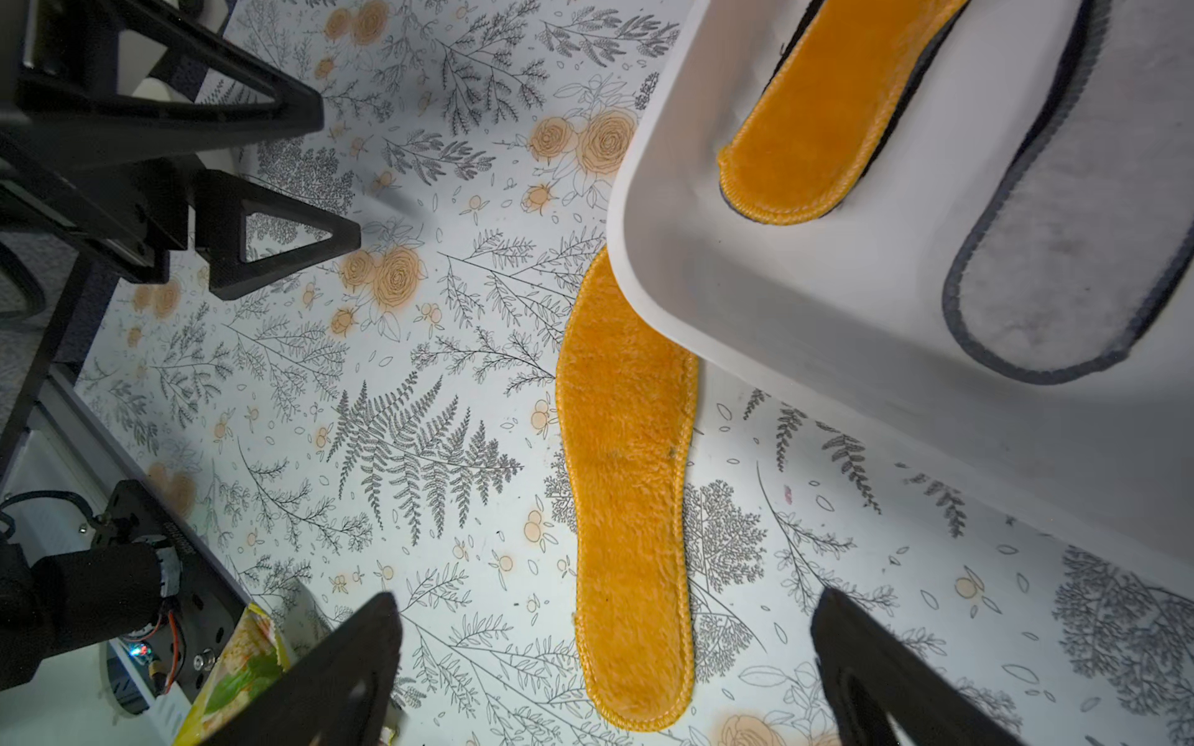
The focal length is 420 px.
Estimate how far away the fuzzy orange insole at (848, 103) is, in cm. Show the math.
Real size ≈ 5.4 cm
Edge pixels: (785, 60), (886, 129)
Apparent size = √((886 - 785)² + (129 - 60)²) = 122 px
Distance = focal length · real size / apparent size = 420 · 5.4 / 122 = 18.6 cm
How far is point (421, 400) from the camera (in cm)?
28.0
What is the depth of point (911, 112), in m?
0.20
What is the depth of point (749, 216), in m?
0.19
